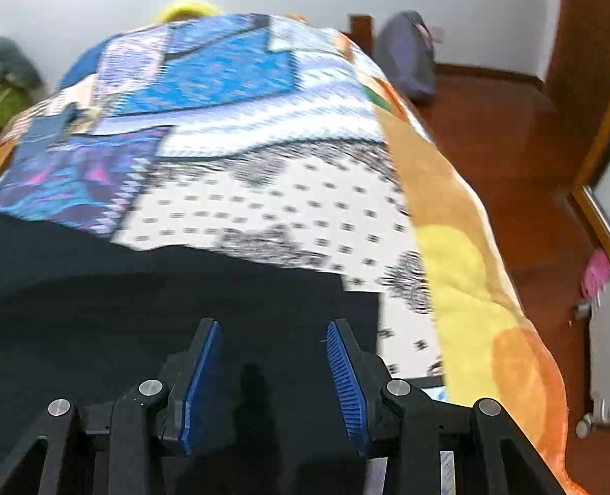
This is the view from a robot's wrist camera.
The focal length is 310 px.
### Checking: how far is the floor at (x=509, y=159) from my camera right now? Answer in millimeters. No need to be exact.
Roughly 1064 mm

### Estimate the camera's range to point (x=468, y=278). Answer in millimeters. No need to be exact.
Roughly 215 mm

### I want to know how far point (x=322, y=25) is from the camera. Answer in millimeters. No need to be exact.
Roughly 1227 mm

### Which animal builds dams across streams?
The beaver.

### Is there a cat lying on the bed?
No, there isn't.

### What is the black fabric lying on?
The patchwork bed cover.

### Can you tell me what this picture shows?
A two-fingered gripper with blue ridged pads is held over a bed with a colourful patchwork cover and some black fabric on it, in a room with a reddish-brown floor.

